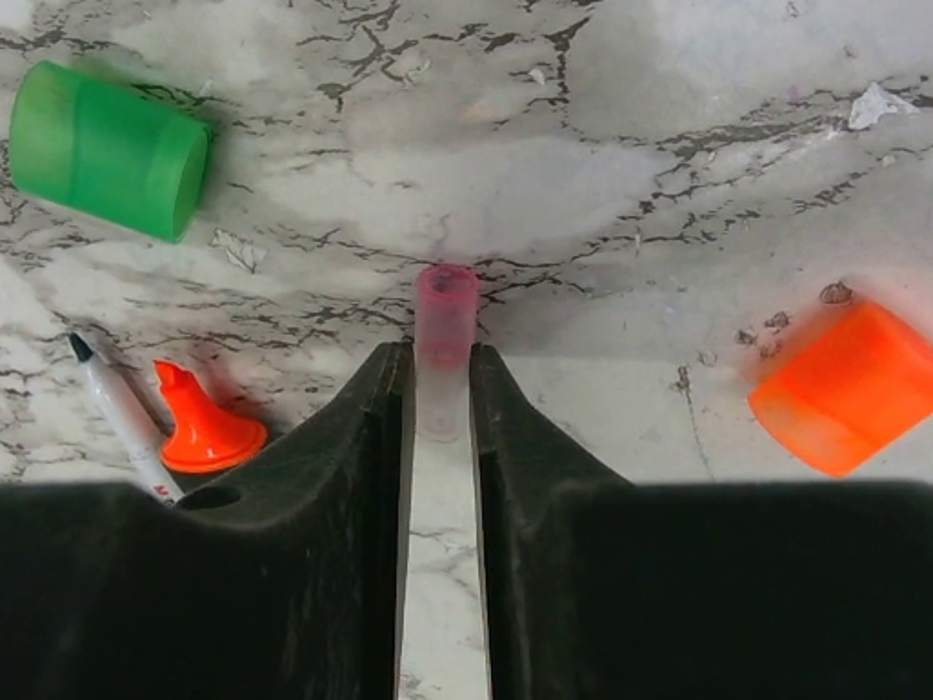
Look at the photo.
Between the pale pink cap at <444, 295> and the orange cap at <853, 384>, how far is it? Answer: 3.2 inches
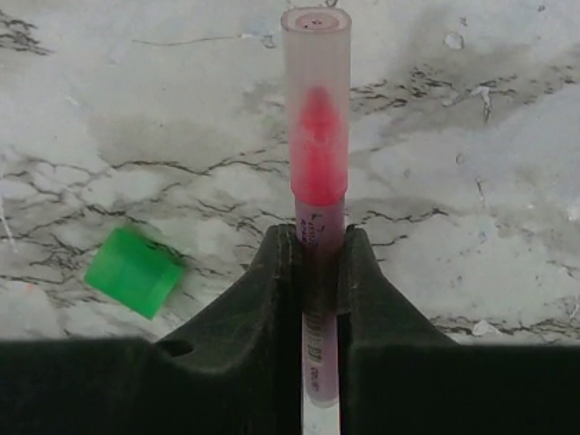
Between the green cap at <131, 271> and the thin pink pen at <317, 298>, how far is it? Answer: 4.2 inches
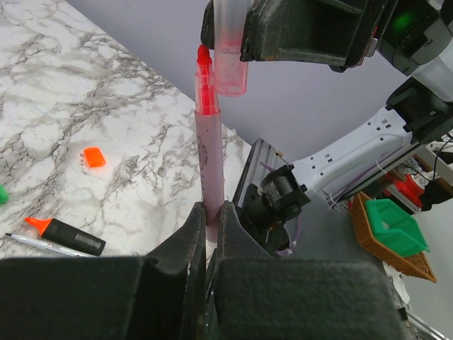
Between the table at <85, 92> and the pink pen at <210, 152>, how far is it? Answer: 20.4 inches
